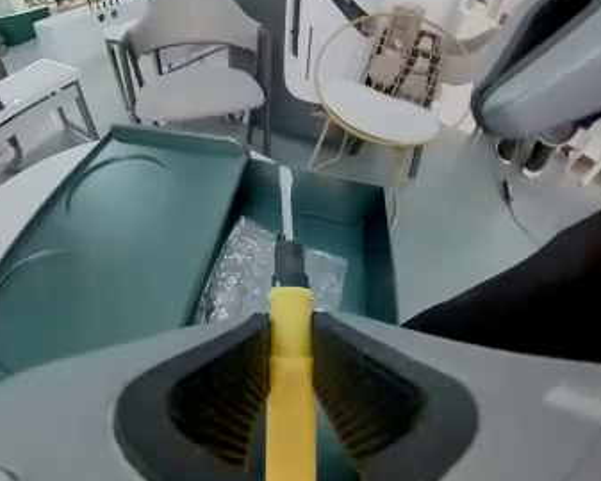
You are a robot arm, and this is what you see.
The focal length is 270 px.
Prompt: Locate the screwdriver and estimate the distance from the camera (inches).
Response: [289, 410], 4.5 inches

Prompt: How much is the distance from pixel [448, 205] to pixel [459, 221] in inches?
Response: 4.3

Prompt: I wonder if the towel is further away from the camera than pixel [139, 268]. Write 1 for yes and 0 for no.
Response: Not in frame.

